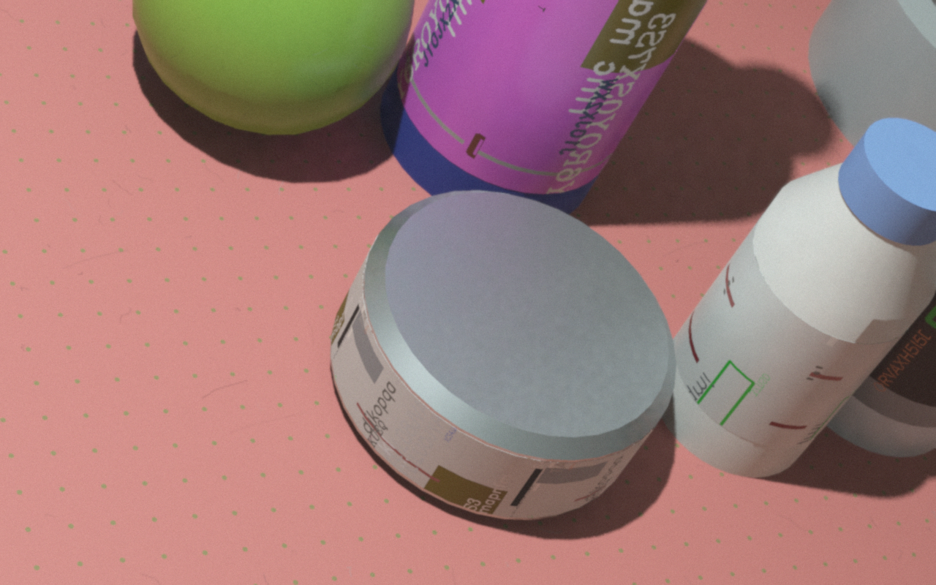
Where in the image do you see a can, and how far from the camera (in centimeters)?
(502, 355), 51.6 centimeters

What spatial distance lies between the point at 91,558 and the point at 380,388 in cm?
8.1

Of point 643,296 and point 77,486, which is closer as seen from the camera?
point 77,486

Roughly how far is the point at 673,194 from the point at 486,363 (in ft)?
0.458

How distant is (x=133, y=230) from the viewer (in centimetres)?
54.4

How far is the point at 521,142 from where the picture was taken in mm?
570

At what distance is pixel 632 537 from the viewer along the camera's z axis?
542mm

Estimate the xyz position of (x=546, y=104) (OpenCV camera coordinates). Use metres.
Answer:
(0.021, -0.050, 0.559)

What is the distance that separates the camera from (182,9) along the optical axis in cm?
53.7

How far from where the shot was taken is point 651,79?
0.566m

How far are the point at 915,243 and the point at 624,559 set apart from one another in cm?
10.8

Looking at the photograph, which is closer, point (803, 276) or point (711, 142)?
point (803, 276)

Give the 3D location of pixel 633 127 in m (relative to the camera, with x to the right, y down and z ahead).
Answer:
(0.051, -0.050, 0.644)

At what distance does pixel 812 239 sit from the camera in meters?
0.518

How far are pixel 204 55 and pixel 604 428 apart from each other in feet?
0.458

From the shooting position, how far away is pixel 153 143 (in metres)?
0.566

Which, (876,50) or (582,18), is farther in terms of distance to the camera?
(876,50)

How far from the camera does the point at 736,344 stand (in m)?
0.542
